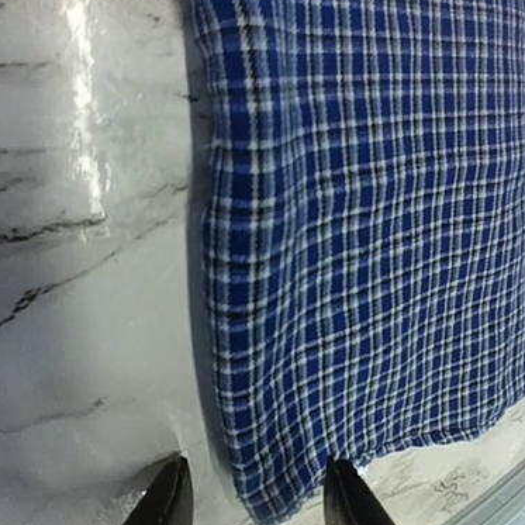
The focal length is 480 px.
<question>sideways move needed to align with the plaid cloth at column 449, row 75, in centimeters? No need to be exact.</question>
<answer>5cm right</answer>
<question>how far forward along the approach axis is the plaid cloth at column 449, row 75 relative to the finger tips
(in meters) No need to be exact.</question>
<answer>0.05m</answer>
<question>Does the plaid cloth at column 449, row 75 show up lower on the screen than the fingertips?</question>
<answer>no</answer>
